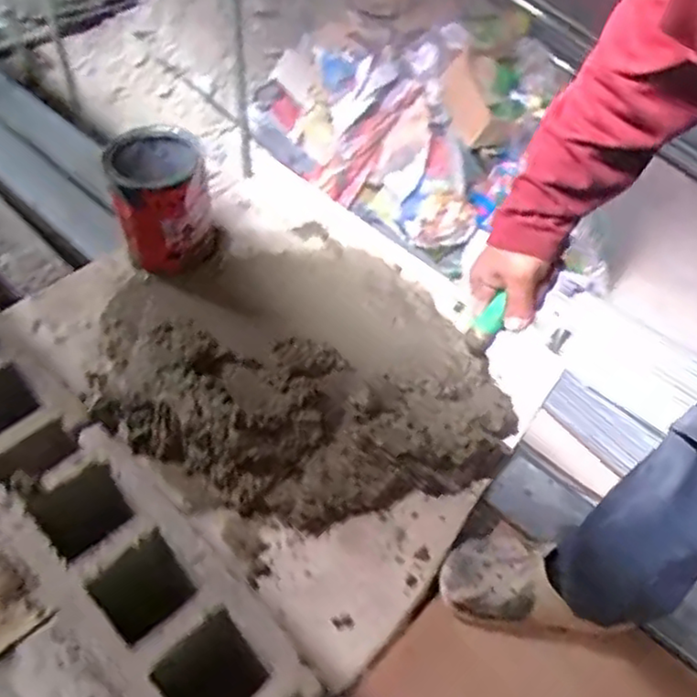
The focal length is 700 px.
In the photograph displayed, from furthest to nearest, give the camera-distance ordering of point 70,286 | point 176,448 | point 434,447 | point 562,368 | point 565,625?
point 562,368
point 70,286
point 176,448
point 565,625
point 434,447

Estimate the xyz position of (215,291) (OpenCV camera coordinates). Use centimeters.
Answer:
(-22.0, -9.4, 115.4)

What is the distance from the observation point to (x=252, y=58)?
2.723 meters

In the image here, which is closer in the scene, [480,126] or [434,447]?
[434,447]

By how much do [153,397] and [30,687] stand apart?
135.5 centimetres

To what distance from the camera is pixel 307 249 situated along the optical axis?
4.147 feet

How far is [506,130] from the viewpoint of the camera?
269.2 centimetres

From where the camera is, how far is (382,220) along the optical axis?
268.9 cm

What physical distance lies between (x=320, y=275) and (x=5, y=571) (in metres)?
1.607

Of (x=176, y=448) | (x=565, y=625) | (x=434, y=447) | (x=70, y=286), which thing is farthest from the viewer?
(x=70, y=286)

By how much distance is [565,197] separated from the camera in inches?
22.99

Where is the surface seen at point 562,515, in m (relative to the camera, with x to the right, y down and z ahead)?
(0.305, 0.237, 0.993)

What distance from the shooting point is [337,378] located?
1059 mm

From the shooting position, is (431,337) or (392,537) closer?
(392,537)

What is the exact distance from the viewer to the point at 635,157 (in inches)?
23.11

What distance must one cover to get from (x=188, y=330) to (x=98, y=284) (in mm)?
203

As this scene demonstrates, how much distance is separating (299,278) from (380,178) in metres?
1.563

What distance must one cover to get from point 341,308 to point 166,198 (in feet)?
1.083

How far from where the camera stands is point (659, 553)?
2.310 feet

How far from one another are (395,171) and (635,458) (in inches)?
54.92

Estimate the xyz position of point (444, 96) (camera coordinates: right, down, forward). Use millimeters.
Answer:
(370, -976, 2706)

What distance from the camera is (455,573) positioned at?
89.9 centimetres

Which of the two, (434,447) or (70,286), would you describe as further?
(70,286)
